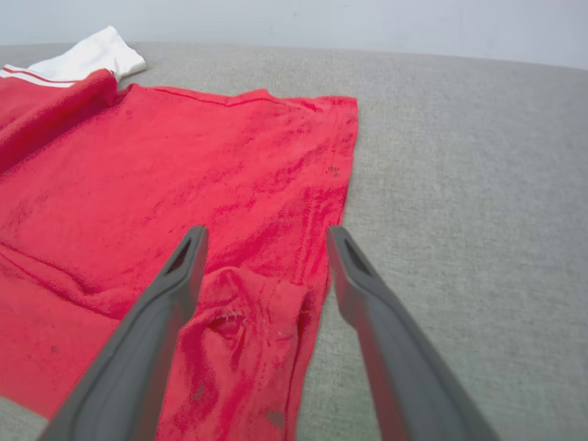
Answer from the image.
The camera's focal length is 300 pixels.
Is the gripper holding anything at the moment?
No, its fingers are open and don't appear to be gripping anything.
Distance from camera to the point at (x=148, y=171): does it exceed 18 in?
Nope.
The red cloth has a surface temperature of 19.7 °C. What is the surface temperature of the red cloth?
The red cloth's surface temperature is 19.7 °C.
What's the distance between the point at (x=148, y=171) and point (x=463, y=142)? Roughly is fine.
Around 9 in.
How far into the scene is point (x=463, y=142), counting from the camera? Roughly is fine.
Around 9 in.
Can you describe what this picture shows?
A robot gripper's two dark fingers reach over a partly folded red cloth on a grey surface, with a piece of white fabric at the far left.
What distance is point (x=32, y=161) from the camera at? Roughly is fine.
Around 8 in.
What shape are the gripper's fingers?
They are long and narrow, tapering toward the tips.
